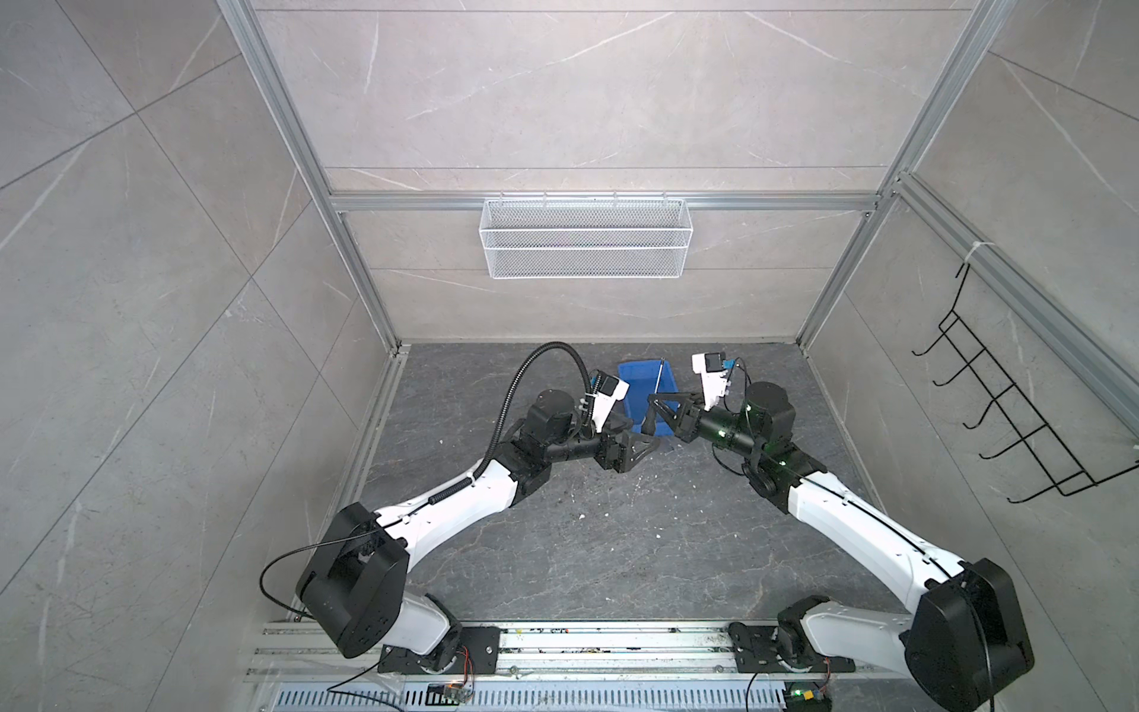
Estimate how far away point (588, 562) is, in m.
0.85
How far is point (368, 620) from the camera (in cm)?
42.9
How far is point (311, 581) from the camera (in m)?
0.45
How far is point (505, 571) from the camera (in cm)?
83.8
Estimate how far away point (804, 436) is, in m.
1.04
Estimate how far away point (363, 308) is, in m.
1.13
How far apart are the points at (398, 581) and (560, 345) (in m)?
0.34
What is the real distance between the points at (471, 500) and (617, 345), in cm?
78.8
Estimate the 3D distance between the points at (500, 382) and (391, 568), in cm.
74.7
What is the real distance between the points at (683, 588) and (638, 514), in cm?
16.3
